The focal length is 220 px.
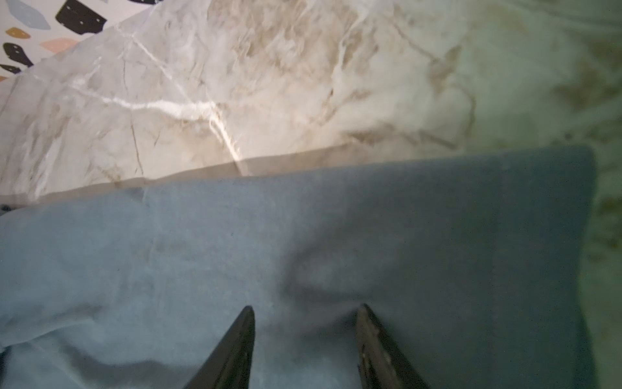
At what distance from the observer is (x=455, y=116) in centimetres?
9.6

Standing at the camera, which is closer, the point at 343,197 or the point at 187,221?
the point at 343,197

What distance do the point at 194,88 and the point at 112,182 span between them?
0.101 metres

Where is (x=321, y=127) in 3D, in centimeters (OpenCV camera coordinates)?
(0.8, -3.3, 11.9)

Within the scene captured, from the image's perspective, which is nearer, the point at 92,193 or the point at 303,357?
the point at 303,357

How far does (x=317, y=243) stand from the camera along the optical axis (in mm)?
107

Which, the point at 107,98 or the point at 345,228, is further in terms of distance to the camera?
the point at 107,98

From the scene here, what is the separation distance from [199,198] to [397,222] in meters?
0.115

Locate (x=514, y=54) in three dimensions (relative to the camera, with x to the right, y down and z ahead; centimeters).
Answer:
(8.8, -5.5, 9.2)

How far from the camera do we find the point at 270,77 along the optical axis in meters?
0.138

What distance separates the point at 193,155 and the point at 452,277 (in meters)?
0.160

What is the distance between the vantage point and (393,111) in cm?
10.7

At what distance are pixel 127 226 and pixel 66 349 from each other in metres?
0.094

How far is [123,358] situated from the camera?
13.9cm

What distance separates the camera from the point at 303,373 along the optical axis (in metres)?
0.101

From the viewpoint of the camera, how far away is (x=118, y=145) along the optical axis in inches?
7.32

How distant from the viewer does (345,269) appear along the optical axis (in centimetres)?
10.1

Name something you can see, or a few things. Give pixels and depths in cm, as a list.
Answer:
- grey cloth (437, 219): 9.1 cm
